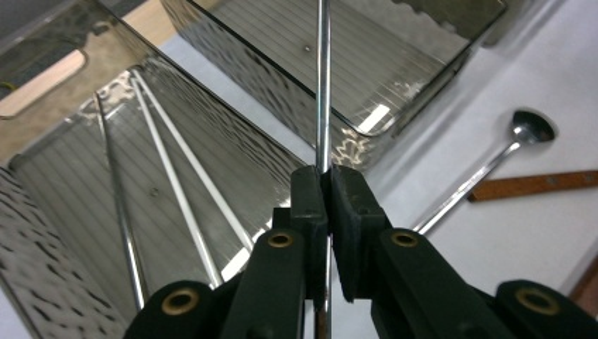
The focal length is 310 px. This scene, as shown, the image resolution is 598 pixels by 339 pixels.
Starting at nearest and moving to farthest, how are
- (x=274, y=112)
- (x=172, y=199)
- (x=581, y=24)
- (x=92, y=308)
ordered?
(x=92, y=308), (x=172, y=199), (x=274, y=112), (x=581, y=24)

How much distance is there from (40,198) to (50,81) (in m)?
0.10

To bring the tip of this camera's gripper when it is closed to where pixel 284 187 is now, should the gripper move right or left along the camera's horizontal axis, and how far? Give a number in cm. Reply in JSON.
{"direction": "left", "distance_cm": 2.1}

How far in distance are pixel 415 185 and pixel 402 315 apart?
7.84 inches

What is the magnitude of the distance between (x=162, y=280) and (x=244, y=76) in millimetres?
174

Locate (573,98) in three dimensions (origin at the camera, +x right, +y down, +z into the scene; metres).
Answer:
(0.243, -0.064, 0.269)

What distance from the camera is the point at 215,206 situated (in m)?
0.24

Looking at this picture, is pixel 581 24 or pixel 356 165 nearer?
pixel 356 165

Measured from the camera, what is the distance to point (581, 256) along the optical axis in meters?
0.22

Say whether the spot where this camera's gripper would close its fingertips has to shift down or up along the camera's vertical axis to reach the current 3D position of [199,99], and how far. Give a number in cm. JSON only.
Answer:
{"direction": "up", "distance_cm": 6.0}

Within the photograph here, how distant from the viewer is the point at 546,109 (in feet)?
0.87

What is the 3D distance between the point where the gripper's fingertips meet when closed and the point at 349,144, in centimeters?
9.5

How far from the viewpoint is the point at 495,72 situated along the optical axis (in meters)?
0.28

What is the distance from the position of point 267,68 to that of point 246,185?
3.67 inches

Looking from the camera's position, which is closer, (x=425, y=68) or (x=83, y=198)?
(x=83, y=198)

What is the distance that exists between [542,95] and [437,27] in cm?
11.2

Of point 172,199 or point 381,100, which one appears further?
point 381,100

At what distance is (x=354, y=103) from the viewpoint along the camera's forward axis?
276 mm

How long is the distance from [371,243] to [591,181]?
25.6cm

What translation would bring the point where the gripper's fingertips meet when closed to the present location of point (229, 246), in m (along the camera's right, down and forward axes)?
(-0.062, 0.050, 0.116)

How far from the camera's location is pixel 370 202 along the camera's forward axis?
77 millimetres

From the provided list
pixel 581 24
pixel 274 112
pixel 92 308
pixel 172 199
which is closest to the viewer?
pixel 92 308

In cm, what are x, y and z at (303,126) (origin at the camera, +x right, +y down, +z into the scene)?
(0.4, -3.4, 24.0)

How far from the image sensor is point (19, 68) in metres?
0.24

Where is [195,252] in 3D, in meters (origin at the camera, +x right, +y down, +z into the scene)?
(-0.078, 0.062, 0.230)

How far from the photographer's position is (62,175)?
26.4 centimetres

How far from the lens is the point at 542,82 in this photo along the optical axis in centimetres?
27.7
